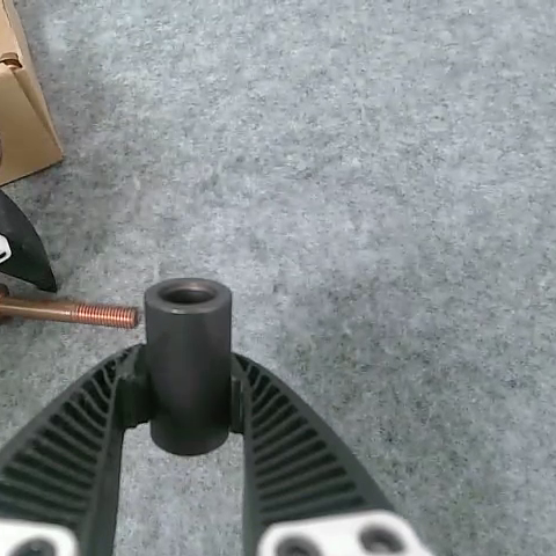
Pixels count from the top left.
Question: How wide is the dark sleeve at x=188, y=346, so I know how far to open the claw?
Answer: around 0.020 metres

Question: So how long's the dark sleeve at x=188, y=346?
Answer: around 0.043 metres

